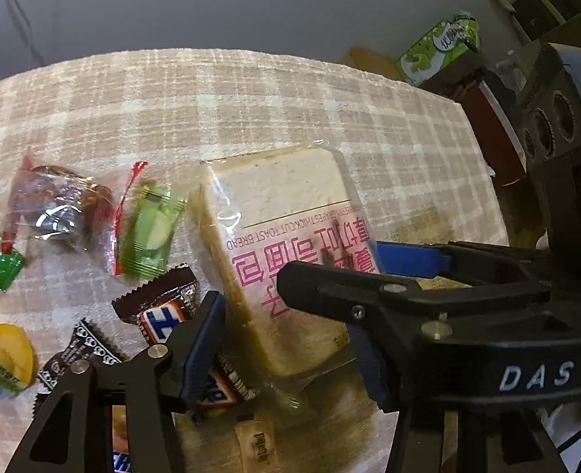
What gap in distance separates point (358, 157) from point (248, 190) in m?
0.103

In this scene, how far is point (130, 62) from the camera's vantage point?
131 millimetres

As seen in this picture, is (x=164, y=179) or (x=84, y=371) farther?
(x=164, y=179)

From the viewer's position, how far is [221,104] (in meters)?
0.154

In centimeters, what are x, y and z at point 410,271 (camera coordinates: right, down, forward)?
(6.7, 2.0, 14.4)

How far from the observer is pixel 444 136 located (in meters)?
0.262

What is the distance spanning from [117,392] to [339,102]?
0.223 m

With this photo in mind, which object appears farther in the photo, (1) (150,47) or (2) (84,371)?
(1) (150,47)

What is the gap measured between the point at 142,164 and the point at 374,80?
21.8 centimetres

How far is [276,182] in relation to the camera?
0.430 feet

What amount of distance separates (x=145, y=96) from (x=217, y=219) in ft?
0.306

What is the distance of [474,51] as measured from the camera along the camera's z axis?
507 mm

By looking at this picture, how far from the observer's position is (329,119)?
0.621 ft

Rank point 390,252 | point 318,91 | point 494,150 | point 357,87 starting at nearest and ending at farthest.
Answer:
point 390,252, point 318,91, point 357,87, point 494,150

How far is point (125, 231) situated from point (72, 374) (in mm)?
75

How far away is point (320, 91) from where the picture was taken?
192mm

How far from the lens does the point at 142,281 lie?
0.385 feet

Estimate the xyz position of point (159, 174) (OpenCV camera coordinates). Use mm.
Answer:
(-68, -32, 130)

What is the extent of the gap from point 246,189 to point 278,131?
6.3 cm

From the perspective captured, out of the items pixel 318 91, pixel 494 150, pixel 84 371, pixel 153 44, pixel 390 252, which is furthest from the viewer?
pixel 494 150

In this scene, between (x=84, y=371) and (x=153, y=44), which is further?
(x=153, y=44)

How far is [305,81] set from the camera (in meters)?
0.188

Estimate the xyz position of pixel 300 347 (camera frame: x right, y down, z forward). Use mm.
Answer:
(5, 51, 122)
